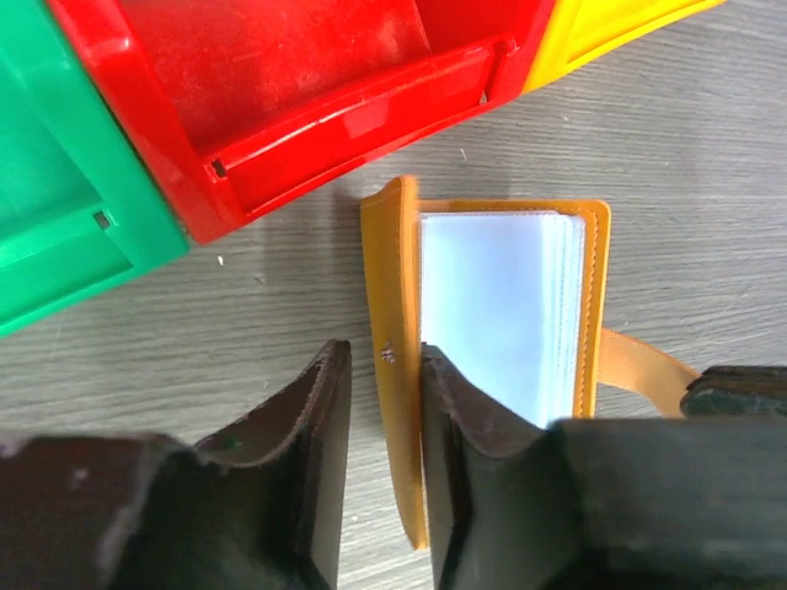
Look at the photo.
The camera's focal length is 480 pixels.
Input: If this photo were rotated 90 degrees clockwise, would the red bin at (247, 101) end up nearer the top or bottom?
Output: top
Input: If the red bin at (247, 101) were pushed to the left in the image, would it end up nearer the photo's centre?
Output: no
